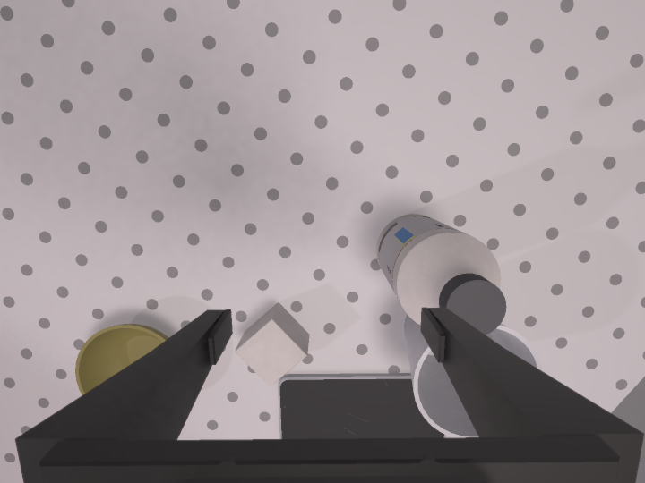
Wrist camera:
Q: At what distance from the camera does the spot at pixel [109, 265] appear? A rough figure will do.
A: 345 millimetres.
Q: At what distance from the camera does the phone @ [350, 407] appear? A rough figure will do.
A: 358 millimetres.
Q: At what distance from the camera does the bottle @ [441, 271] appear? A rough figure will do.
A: 214 millimetres.
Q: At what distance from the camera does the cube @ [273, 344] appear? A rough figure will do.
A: 312 millimetres.
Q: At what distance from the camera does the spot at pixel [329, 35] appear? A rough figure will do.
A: 309 millimetres.
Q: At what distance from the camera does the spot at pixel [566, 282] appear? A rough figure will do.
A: 343 millimetres.
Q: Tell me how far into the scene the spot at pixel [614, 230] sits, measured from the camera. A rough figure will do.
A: 334 millimetres.
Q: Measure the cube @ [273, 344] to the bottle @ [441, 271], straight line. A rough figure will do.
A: 158 millimetres.
